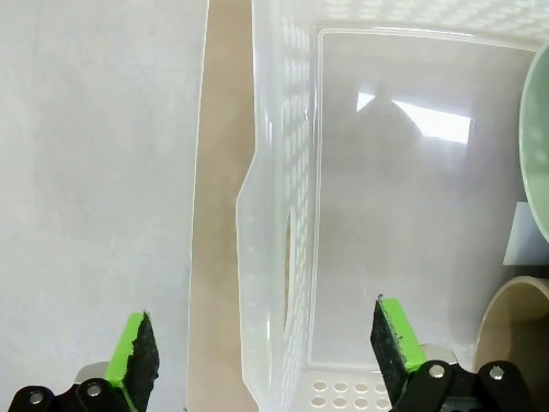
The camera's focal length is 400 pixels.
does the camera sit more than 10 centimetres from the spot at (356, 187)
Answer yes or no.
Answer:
yes
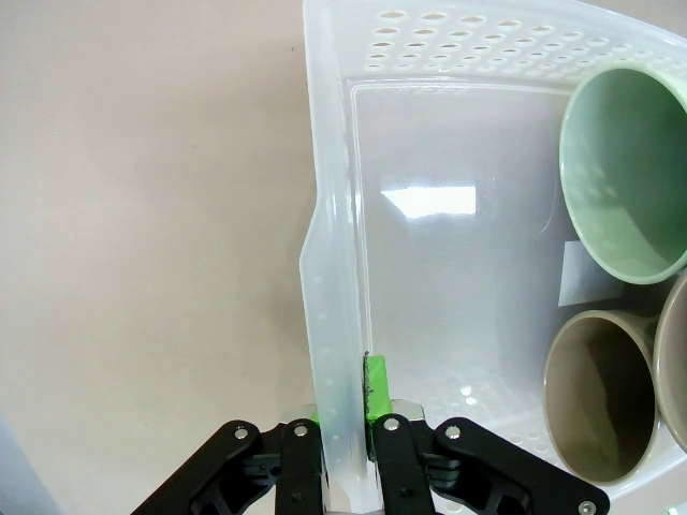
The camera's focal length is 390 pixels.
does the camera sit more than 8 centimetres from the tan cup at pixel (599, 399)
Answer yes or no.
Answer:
yes
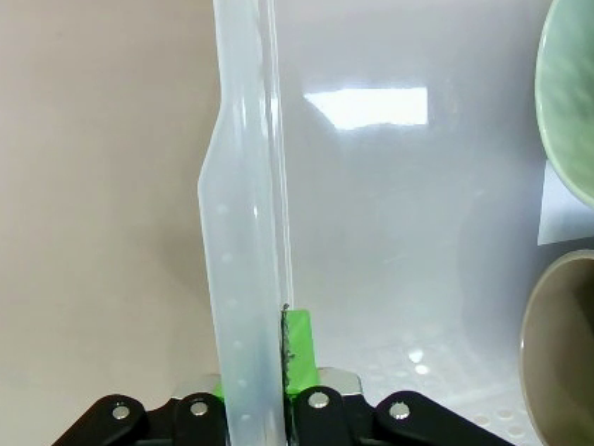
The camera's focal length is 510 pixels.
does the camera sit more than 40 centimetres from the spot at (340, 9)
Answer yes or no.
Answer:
no
